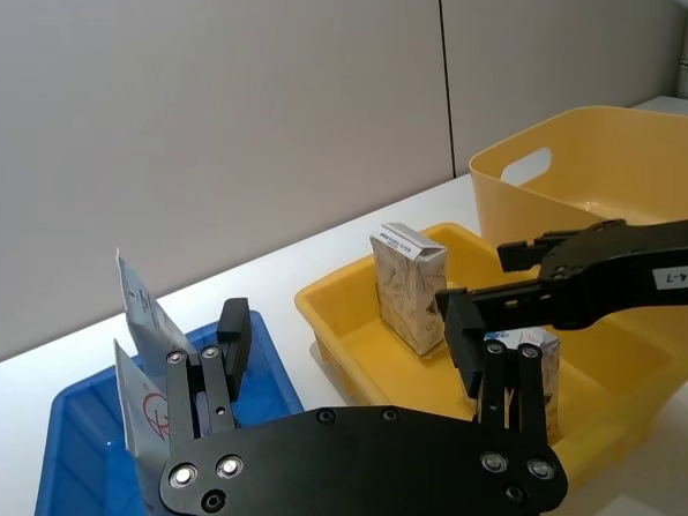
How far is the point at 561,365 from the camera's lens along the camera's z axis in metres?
0.380

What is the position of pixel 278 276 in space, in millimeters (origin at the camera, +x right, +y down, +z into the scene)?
(-83, 23, 576)

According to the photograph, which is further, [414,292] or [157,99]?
[157,99]

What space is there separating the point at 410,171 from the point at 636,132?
0.306 m

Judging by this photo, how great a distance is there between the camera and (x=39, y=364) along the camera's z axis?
0.490 meters

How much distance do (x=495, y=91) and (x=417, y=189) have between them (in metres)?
0.182

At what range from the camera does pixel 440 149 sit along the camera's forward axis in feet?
2.321

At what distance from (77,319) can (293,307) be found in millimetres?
266

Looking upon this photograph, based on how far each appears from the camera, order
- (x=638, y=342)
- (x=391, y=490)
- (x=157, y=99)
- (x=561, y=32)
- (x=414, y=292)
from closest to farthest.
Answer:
(x=391, y=490) < (x=638, y=342) < (x=414, y=292) < (x=157, y=99) < (x=561, y=32)

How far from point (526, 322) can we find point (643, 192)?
1.219 feet

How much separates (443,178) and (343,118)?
0.749 ft

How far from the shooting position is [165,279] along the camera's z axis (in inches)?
22.56

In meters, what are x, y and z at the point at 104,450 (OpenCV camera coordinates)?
(-0.214, 0.172, 0.396)

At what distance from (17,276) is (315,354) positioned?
0.340 metres

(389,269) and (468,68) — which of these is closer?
(389,269)

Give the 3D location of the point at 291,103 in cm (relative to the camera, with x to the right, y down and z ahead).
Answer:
(-6.4, -18.7, 54.8)

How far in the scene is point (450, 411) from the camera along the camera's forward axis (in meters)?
0.371

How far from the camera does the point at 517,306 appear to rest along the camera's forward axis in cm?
21.0

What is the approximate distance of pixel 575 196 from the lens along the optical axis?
1.784 ft

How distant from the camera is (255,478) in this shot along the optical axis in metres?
0.108

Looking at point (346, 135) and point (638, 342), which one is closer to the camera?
point (638, 342)

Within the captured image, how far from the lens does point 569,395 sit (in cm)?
35.9

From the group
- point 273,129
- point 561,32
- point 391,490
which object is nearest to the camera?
point 391,490
